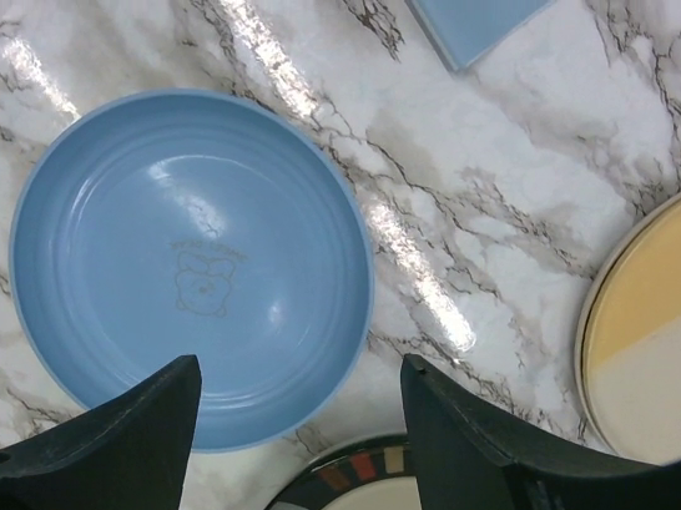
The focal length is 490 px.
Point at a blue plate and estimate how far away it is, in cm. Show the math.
Location: (183, 225)
Edge pixels: (20, 197), (365, 332)
Span in the image = √((365 - 20)² + (332 - 197)²) = 370 px
Real span ≈ 19.5 cm
Depth = focal length × real span / span in the image = 490 × 19.5 / 370 = 25.8 cm
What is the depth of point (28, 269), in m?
0.270
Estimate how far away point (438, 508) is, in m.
0.106
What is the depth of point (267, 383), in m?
0.297
